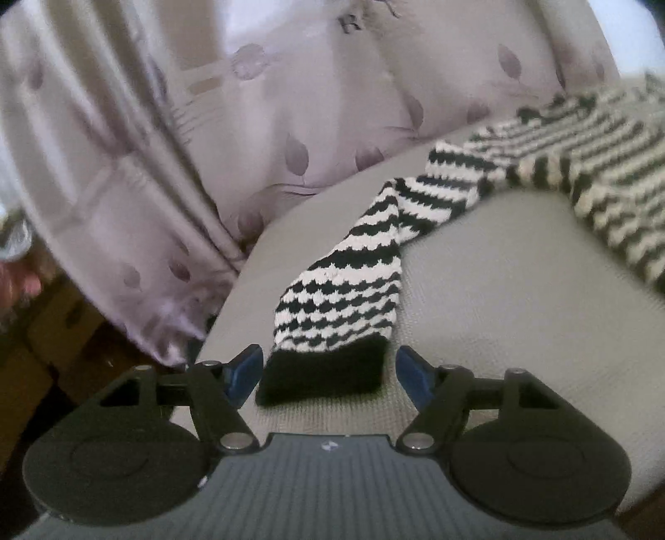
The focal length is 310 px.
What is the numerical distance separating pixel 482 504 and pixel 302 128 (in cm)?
62.2

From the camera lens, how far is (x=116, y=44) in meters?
0.378

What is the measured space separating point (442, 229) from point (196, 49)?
51.9 centimetres

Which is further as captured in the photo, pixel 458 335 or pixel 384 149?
pixel 384 149

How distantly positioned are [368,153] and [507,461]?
62.1 centimetres

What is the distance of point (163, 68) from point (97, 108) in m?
0.187

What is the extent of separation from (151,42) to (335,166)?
0.456 metres

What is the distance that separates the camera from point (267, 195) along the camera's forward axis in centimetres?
60.6

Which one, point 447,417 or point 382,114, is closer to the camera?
point 447,417

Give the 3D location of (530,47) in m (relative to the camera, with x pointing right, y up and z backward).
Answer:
(0.452, 0.493, -0.426)

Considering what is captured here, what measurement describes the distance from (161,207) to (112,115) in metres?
0.233

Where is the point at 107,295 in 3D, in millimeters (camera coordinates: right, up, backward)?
(-563, -58, -663)

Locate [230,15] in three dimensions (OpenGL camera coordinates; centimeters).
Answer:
(-17.2, 47.3, -40.5)

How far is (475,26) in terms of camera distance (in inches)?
16.76

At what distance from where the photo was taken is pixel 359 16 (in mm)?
430

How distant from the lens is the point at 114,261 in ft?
2.104

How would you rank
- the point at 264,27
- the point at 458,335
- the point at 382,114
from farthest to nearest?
1. the point at 382,114
2. the point at 264,27
3. the point at 458,335

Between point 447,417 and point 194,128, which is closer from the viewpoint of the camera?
point 447,417

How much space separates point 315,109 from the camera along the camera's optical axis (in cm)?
54.5

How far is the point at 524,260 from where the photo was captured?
0.181 m

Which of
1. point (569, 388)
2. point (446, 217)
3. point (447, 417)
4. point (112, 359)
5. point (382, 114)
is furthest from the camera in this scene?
point (112, 359)

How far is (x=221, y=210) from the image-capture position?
0.586 m

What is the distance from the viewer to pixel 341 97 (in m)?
0.536
